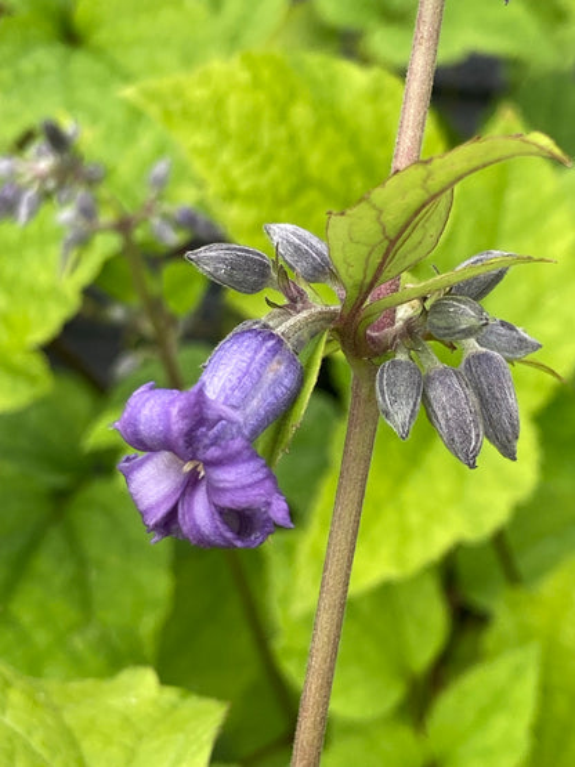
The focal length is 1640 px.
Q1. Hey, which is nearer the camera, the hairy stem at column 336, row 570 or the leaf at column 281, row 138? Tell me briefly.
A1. The hairy stem, I think.

